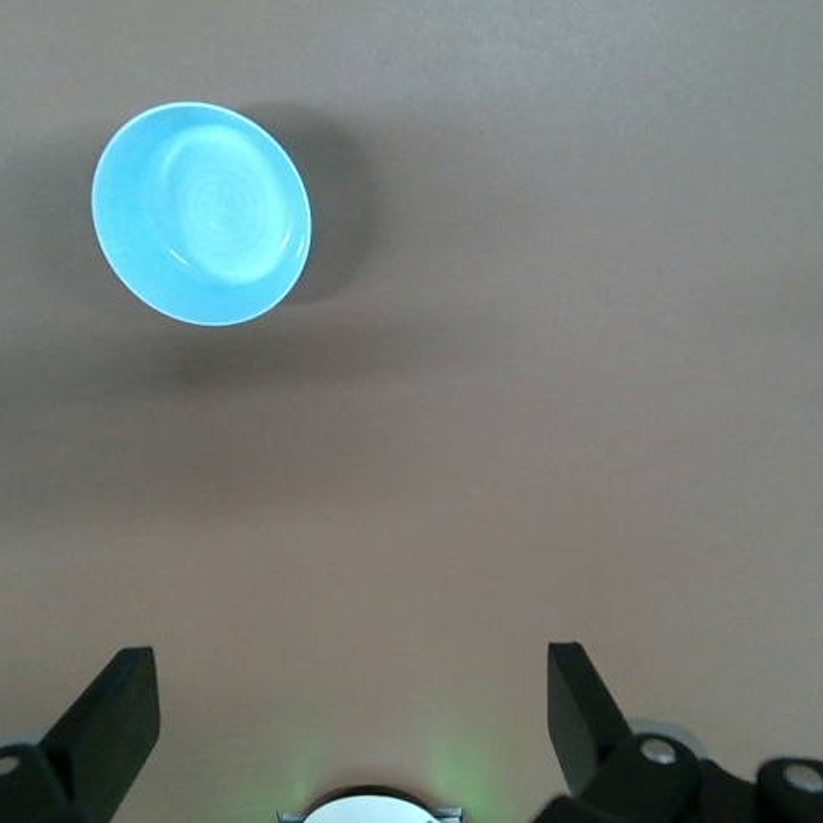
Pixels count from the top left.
**Is it an upward or downward move in the gripper's image to point at the blue bowl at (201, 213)?
[A] up
[B] down**
A

**What forward advance puts the fingertips level with the blue bowl?
[A] 47 cm
[B] 26 cm
[C] 14 cm
[D] 8 cm**
B

**Is the blue bowl left or right of the gripper, and by how much?
[A] right by 11 cm
[B] left by 11 cm**
B

